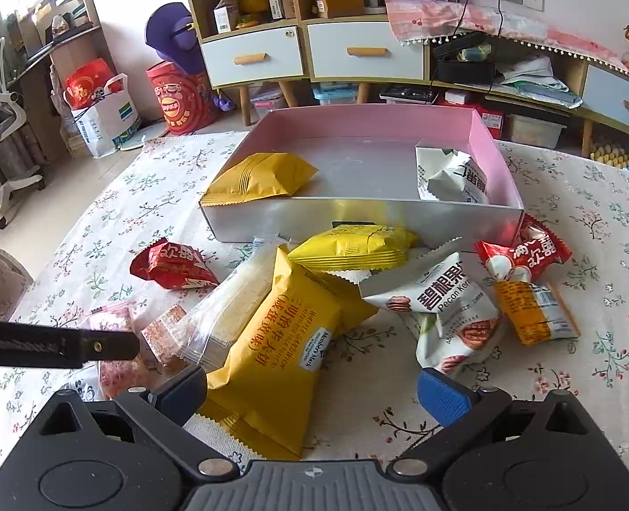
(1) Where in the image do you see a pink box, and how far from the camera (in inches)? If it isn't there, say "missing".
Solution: column 487, row 149, 11 inches
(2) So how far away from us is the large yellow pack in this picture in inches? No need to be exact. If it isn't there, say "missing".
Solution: 6 inches
